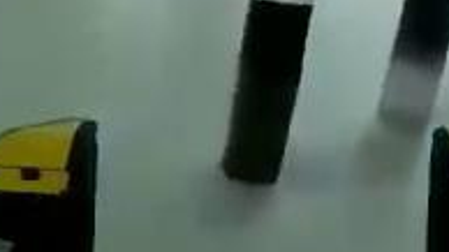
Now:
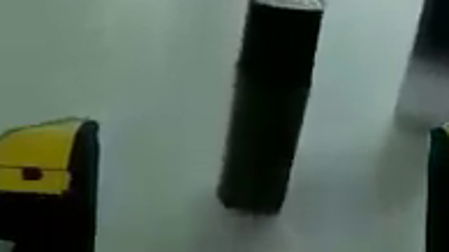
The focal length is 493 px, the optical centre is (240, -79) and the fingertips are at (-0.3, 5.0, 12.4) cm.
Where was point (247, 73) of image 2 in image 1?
[249, 63]
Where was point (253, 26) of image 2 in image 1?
[253, 22]
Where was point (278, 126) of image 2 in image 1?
[273, 113]
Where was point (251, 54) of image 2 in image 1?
[252, 46]
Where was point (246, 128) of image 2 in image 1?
[247, 112]
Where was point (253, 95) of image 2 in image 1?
[253, 83]
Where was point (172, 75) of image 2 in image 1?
[168, 81]
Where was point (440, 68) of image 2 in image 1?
[419, 67]
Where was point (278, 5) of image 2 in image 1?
[275, 4]
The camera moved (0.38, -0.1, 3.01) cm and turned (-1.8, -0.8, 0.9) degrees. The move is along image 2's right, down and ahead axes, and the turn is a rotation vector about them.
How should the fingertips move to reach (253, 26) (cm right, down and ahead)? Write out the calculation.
In image 1: (253, 22)
Lens distortion: small
Without the rotation = (253, 22) rotated by (1.8, 0.8, -0.9) degrees = (261, 6)
Disparity in y = 6 - 26 = -20 px
Pixels from centre = 6 - (-79) = 85 px
Depth = (focal length · move down - pixels from centre · move ahead) / disparity = (493 · (-0.1) - 85 · 3.01) / (-20) = (-49.3 - 255.85) / (-20) = -305.15 / (-20) = 15.3 cm
Right of the camera = (x - centre x) · depth / focal length = (253 - 240) · 15.3 / 493 = 0.4 cm
Down from the camera = (y - centre y) · depth / focal length = (26 - (-79)) · 15.3 / 493 = 3.3 cm
From the fingertips = (right, down, depth) - fingertips = (0.4, 3.3, 15.3) - (-0.3, 5.0, 12.4) = (0.7, -1.7, 2.9) cm
Would closing now pinch that exact spot? no
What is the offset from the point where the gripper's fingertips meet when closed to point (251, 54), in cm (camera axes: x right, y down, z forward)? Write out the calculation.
In image 1: (252, 46)
Lens distortion: small
Without the rotation = (252, 46) rotated by (1.8, 0.8, -0.9) degrees = (261, 29)
Disparity in y = 29 - 54 = -25 px
Pixels from centre = 29 - (-79) = 108 px
Depth = (focal length · move down - pixels from centre · move ahead) / disparity = (493 · (-0.1) - 108 · 3.01) / (-25) = (-49.3 - 325.08) / (-25) = -374.38 / (-25) = 15.0 cm
Right of the camera ≈ 0.3 cm
Down from the camera ≈ 4.2 cm
From the fingertips = (right, down, depth) - fingertips = (0.3, 4.2, 15.0) - (-0.3, 5.0, 12.4) = (0.6, -0.8, 2.6) cm
Would closing now pinch that exact spot? no
